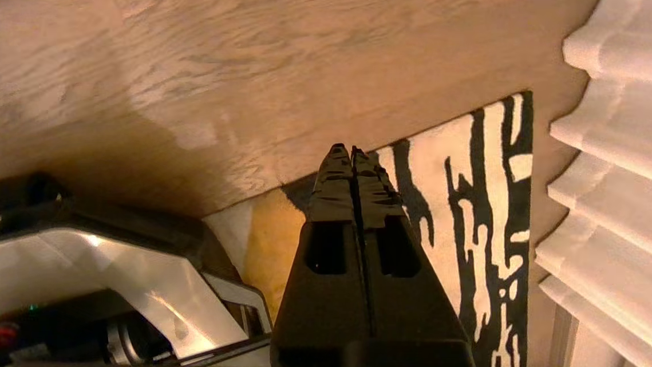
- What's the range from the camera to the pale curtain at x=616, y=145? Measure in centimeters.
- Its depth is about 76.4 centimeters.
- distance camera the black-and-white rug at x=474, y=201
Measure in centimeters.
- Roughly 87.6 centimeters.
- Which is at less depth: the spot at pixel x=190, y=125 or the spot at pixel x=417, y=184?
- It's the spot at pixel x=190, y=125.
